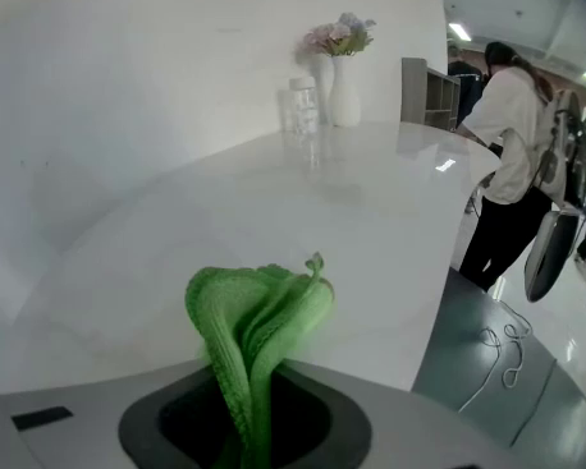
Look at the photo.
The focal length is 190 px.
(1) Given the point at (241, 419) and the point at (307, 104), return the one closer to the camera.
Solution: the point at (241, 419)
(2) Tell me how far into the scene the point at (223, 364) sits, measured from the camera.
Solution: 6.9 cm
(3) How far away from the viewer does the point at (262, 300) sit?
Solution: 9.5 cm
(4) Camera-to-point at (367, 146) range?
Solution: 41.0 cm
(5) Depth to the point at (164, 352), please.
Solution: 10.8 cm
(6) Estimate the camera's range to the point at (221, 262).
Solution: 17.6 cm
